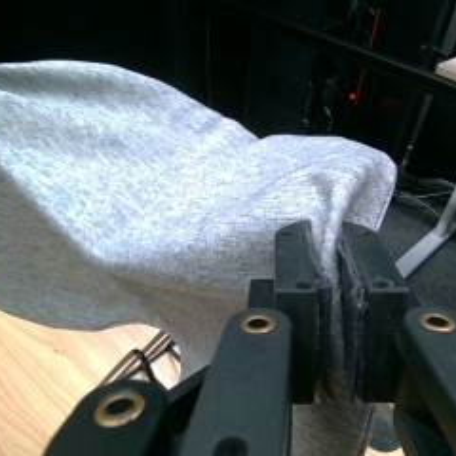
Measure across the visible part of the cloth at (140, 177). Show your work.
Physical size ≈ 12.5 cm
Edge pixels: (93, 329), (169, 86)
Apparent size = sqrt((169 - 93)^2 + (329 - 86)^2) = 255 px
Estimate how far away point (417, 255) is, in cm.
157.0
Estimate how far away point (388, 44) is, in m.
1.81
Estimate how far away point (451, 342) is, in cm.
6.5
